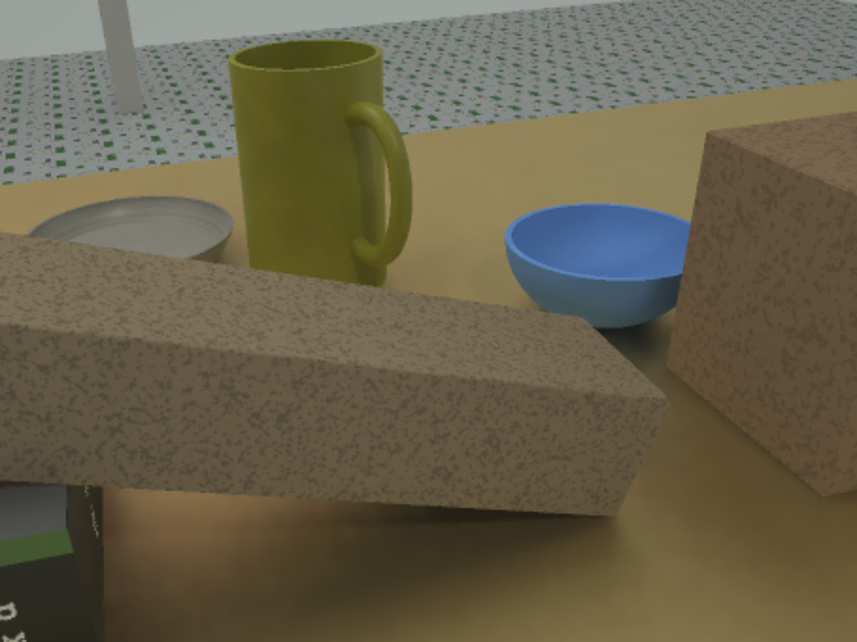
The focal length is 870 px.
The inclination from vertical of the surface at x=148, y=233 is 90°.
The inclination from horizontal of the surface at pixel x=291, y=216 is 90°.
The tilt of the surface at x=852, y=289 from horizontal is 90°.
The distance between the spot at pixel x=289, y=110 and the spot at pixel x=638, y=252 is 18.5 cm.
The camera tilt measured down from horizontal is 28°.
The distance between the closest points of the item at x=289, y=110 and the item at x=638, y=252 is 4.5 cm.
